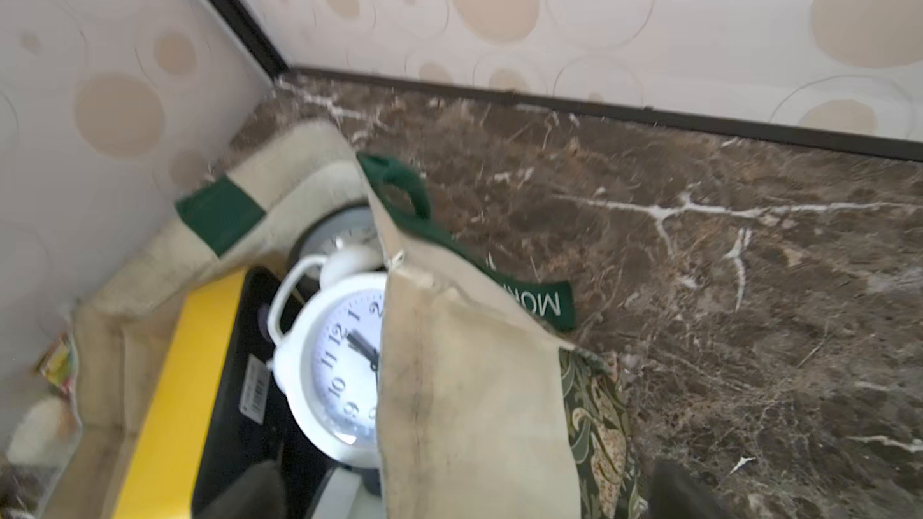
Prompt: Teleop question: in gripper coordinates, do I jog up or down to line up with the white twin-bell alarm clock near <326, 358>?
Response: down

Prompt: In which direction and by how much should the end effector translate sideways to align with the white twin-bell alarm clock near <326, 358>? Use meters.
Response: left: 0.07 m

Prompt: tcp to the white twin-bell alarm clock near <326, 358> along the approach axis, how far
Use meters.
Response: 0.10 m

